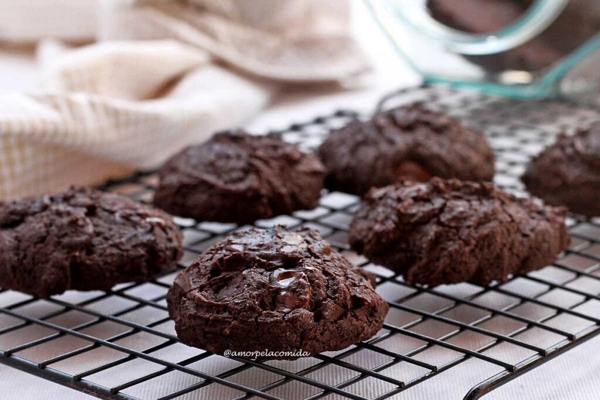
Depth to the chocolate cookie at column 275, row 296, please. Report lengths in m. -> Approximately 0.388 m
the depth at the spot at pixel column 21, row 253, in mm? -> Approximately 434 mm
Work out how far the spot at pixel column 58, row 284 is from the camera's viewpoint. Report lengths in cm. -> Approximately 42.8 cm
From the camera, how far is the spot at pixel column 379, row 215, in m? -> Approximately 0.457 m
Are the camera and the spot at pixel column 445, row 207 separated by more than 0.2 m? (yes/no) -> Yes
